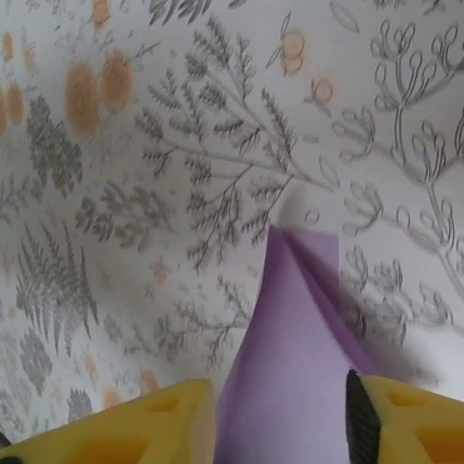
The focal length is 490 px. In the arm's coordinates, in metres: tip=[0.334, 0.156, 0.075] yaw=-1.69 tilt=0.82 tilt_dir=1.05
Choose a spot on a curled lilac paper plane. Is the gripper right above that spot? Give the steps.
Curled lilac paper plane: pixel (280, 448)
Spot straight below the gripper: (441, 313)
Offset right in the picture ≈ -0.060 m
Offset up in the picture ≈ -0.068 m
Picture right, in the arm's axes = (cos(yaw), sin(yaw)) = (cos(-1.69), sin(-1.69)) = (-0.119, -0.993)
Picture up, in the arm's axes = (-sin(yaw), cos(yaw)) = (0.993, -0.119)
Move = offset right · picture right + offset up · picture up = -0.060 · (-0.119, -0.993) + (-0.068) · (0.993, -0.119) = (-0.060, 0.068) m
New position = tip + move = (0.334, 0.156) + (-0.060, 0.068) = (0.274, 0.224) m
Length of the move = √((-0.060)² + 0.068²) = 0.091 m
Lined up (within 0.02 m)? 0.091 ≥ 0.02, so no
